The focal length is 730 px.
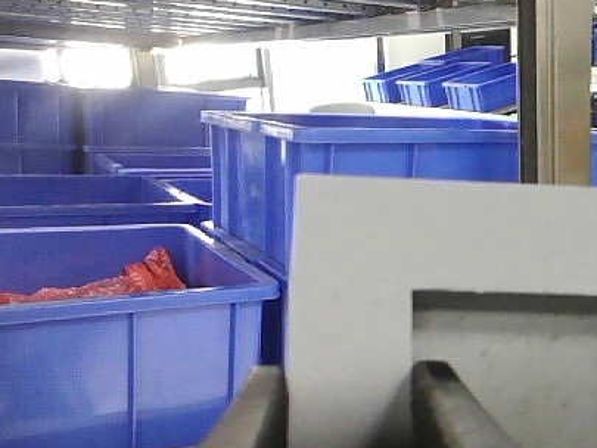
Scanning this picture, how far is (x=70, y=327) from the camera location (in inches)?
26.71

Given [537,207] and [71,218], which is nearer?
[537,207]

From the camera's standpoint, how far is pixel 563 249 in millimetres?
129

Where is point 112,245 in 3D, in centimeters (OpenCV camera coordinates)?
(-25.5, 3.0, 102.7)

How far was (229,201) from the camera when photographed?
95.8 centimetres

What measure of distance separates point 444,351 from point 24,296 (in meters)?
0.855

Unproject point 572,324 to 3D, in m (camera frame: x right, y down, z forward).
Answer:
(0.051, 0.019, 0.134)

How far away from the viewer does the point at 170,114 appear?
2007 mm

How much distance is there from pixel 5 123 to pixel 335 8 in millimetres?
1151

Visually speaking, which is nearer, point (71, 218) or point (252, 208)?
point (252, 208)

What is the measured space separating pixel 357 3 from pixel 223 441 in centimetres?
100.2

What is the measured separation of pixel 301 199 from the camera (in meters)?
0.133

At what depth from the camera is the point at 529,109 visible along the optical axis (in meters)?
0.729

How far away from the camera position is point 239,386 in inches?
30.24

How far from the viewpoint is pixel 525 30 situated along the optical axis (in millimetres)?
699

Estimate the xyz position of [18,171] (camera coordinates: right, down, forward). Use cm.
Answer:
(-71.0, -13.3, 192.5)

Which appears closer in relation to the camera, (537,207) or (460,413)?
(460,413)

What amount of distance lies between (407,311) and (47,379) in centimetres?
62.1

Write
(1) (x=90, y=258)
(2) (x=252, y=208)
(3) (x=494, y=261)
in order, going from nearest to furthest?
(3) (x=494, y=261) → (2) (x=252, y=208) → (1) (x=90, y=258)

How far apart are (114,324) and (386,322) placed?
1.982 feet

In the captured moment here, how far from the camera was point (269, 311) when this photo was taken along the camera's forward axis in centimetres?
80.0

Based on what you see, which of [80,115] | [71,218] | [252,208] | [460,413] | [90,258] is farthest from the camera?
[80,115]

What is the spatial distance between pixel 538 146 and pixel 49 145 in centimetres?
150.0
